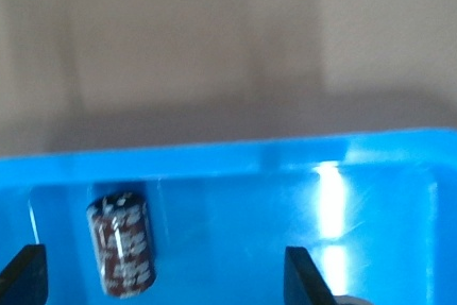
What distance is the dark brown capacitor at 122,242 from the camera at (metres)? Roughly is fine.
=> 0.20
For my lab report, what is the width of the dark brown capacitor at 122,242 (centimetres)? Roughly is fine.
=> 3
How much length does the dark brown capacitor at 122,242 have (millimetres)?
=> 53
